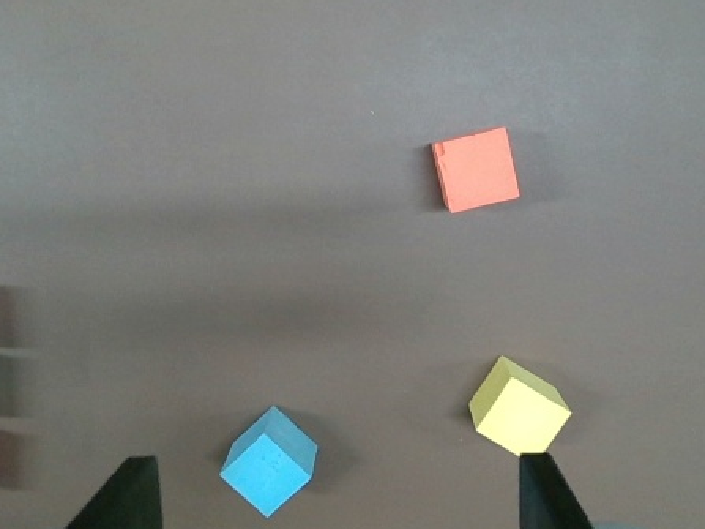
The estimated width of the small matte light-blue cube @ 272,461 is 3.0 in.
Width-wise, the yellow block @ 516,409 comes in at 3.1 in.
